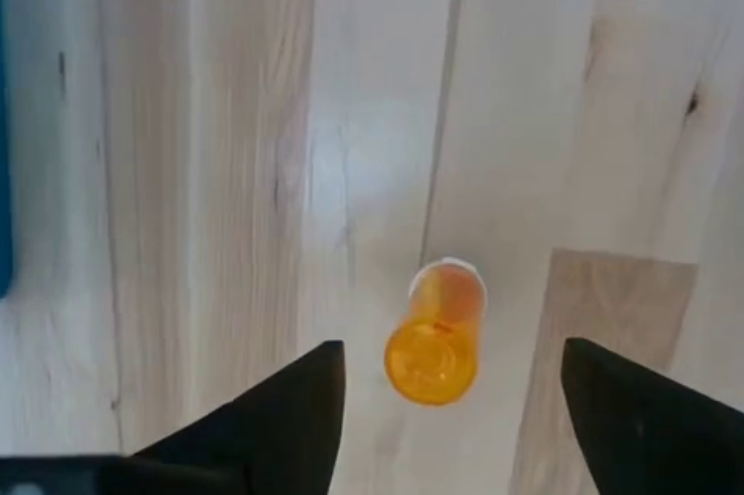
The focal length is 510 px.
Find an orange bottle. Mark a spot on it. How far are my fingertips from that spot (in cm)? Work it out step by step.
Where the fingertips would meet: at (459, 363), depth ~ 11.0 cm
Orange bottle: at (431, 350), depth ~ 11.8 cm
Ahead = object depth - fingertip depth = 11.8 - 11.0 = 0.8 cm
Right of the fingertips ~ -0.6 cm
Down from the fingertips ~ -0.2 cm
Straight-line distance = sqrt(ahead**2 + right**2 + down**2) = sqrt(0.8**2 + (-0.6)**2 + (-0.2)**2) = 1.0 cm
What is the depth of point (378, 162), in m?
0.172
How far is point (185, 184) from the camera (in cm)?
18.6
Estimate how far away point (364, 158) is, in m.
0.173
